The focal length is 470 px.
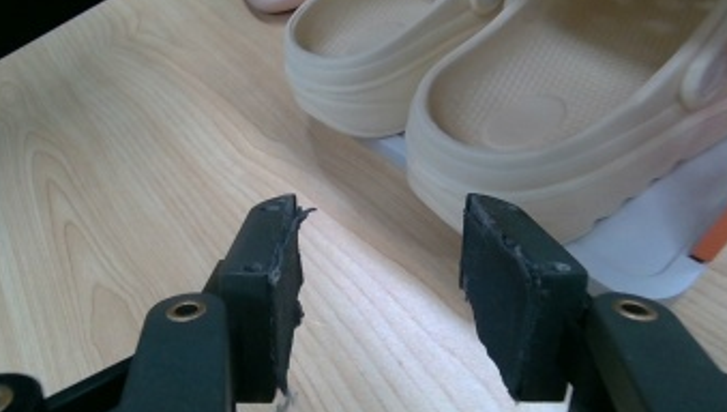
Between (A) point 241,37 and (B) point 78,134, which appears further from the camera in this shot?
(A) point 241,37

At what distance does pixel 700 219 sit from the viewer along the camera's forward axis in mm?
193

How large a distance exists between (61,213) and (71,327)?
0.087 meters

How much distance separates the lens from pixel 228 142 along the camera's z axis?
0.955 feet

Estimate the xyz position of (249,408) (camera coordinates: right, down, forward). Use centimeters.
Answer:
(-4.7, 8.5, 19.2)

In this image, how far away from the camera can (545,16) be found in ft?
0.710

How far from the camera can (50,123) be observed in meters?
0.343

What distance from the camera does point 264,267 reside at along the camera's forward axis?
2.95 inches

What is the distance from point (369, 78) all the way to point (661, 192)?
137 mm

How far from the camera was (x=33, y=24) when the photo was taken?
1.480 feet

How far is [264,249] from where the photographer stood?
0.265ft

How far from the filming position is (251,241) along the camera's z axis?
8.4cm

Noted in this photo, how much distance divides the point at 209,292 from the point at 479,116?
15.7cm

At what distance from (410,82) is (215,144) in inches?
5.31

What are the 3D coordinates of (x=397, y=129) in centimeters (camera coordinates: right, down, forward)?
(1.8, -4.0, 24.7)

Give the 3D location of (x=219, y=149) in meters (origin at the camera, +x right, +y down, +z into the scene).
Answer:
(-0.090, -0.036, 0.289)

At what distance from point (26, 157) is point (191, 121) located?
129 mm

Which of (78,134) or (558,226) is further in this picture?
(78,134)

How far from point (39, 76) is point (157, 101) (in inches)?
5.81

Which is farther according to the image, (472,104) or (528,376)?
(472,104)

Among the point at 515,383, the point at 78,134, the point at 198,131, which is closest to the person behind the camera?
the point at 515,383

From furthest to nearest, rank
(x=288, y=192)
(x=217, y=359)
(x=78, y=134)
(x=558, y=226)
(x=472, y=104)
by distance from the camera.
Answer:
(x=78, y=134)
(x=288, y=192)
(x=472, y=104)
(x=558, y=226)
(x=217, y=359)

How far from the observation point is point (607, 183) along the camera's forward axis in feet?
0.573
